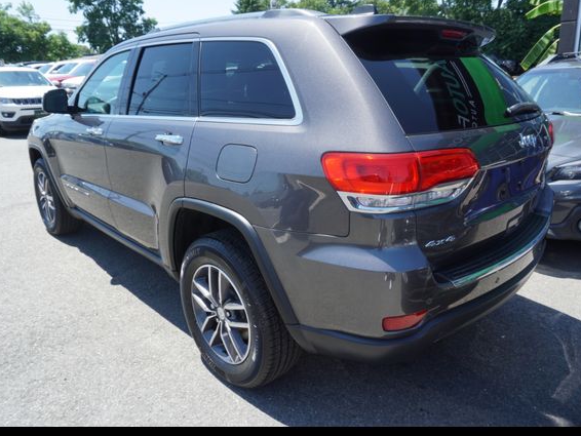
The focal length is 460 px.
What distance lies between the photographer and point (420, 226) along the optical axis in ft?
5.97

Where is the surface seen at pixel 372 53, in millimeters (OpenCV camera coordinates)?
(355, -716, 2005)

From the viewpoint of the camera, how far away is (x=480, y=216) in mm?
2063

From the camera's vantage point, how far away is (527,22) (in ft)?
83.0

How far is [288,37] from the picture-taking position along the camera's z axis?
213 cm

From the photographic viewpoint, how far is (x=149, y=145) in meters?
2.79

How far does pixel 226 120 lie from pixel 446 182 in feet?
3.65

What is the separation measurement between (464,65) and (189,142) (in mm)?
1481

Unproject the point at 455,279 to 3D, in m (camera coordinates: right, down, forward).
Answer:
(0.69, 0.26, 1.95)

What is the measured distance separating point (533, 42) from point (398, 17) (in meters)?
27.8

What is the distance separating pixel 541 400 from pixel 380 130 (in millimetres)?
1634

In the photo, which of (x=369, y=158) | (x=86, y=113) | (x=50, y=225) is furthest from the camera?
(x=50, y=225)

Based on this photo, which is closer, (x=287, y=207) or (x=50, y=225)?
(x=287, y=207)

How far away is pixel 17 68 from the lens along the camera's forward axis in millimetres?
13115

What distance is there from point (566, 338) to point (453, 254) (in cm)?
141

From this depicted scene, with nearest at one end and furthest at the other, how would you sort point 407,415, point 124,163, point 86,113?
point 407,415, point 124,163, point 86,113

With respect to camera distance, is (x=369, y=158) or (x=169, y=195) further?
(x=169, y=195)

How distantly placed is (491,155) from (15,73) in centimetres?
1426

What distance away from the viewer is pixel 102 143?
335cm

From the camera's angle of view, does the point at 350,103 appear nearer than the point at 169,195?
Yes

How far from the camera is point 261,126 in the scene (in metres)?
2.12

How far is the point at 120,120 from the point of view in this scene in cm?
316

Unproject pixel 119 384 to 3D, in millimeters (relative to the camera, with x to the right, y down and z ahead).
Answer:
(-946, 919, 2591)
